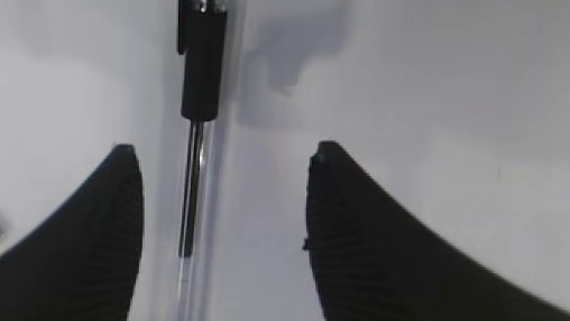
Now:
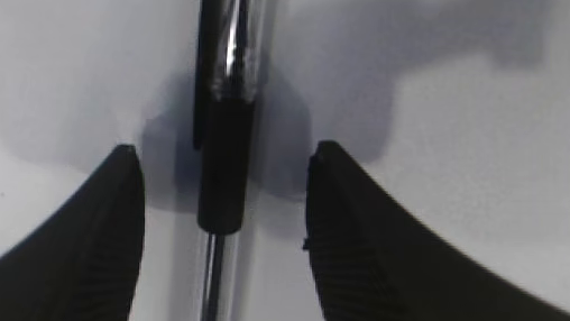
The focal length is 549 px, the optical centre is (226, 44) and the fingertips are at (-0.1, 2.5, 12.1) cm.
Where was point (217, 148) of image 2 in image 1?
[197, 52]
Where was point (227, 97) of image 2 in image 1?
[204, 6]
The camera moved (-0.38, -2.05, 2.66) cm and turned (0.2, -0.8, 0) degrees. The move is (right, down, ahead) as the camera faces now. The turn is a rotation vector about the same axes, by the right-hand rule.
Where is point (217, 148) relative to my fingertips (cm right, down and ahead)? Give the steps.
Same point in image 1: (197, 52)
Lens distortion: small
Corrected for the turn = (197, 52) rotated by (-0.2, 0.8, 0) degrees = (205, 54)
Parallax in y = 54 - 148 = -94 px
Pixels from centre = 54 - 44 = 10 px
Depth = (focal length * move down - pixels from centre * move ahead) / parallax = (549 * (-2.05) - 10 * 2.66) / (-94) = (-1125.45 - 26.6) / (-94) = -1152.05 / (-94) = 12.3 cm
Right of the camera = (x - centre x) * depth / focal length = (217 - 226) * 12.3 / 549 = -0.2 cm
Down from the camera = (y - centre y) * depth / focal length = (148 - 44) * 12.3 / 549 = 2.3 cm
From the fingertips = (right, down, depth) - fingertips = (-0.2, 2.3, 12.3) - (-0.1, 2.5, 12.1) = (-0.1, -0.2, 0.2) cm
If I closed now, would that point be between the fingertips? yes
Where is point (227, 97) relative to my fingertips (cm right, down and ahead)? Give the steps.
Same point in image 1: (204, 6)
Lens distortion: small
Corrected for the turn = (204, 6) rotated by (-0.2, 0.8, 0) degrees = (212, 8)
Parallax in y = 8 - 97 = -89 px
Pixels from centre = 8 - 44 = -36 px
Depth = (focal length * move down - pixels from centre * move ahead) / parallax = (549 * (-2.05) - (-36) * 2.66) / (-89) = (-1125.45 - (-95.76)) / (-89) = -1029.69 / (-89) = 11.6 cm
Right of the camera = (x - centre x) * depth / focal length = (227 - 226) * 11.6 / 549 = 0.0 cm
Down from the camera = (y - centre y) * depth / focal length = (97 - 44) * 11.6 / 549 = 1.1 cm
From the fingertips = (right, down, depth) - fingertips = (0.0, 1.1, 11.6) - (-0.1, 2.5, 12.1) = (0.1, -1.4, -0.5) cm
If I closed now, would that point be between the fingertips? maybe
